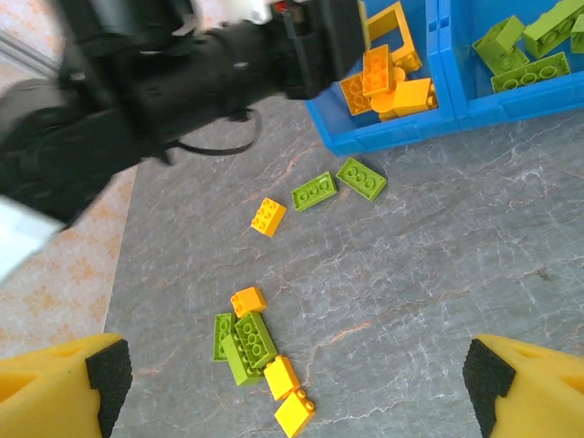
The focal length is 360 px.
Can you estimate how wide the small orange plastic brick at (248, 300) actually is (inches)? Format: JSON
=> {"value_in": 1.6}
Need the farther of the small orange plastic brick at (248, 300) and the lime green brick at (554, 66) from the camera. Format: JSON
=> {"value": "small orange plastic brick"}
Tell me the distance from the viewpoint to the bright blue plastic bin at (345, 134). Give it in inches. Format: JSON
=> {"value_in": 16.9}
